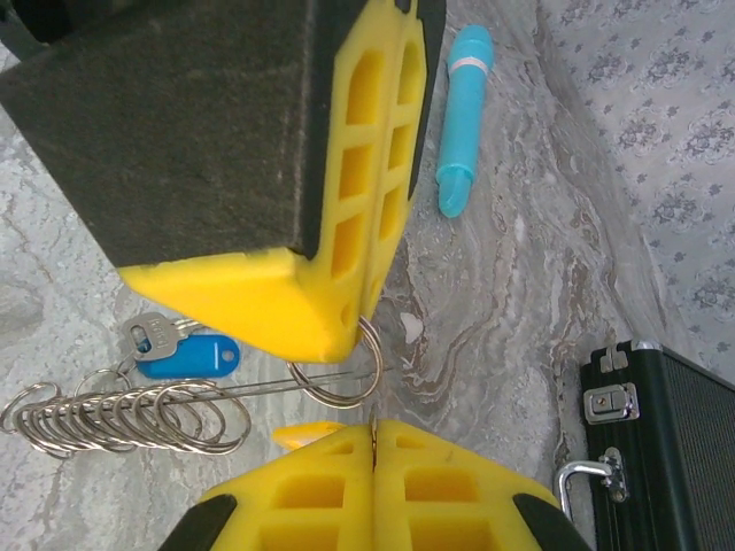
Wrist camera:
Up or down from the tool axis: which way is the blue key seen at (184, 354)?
Down.

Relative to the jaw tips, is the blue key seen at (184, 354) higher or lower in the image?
Higher.

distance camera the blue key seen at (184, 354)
0.216 m.

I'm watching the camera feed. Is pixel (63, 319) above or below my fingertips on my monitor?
Above.

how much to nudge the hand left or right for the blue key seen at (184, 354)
Left 0.090 m.

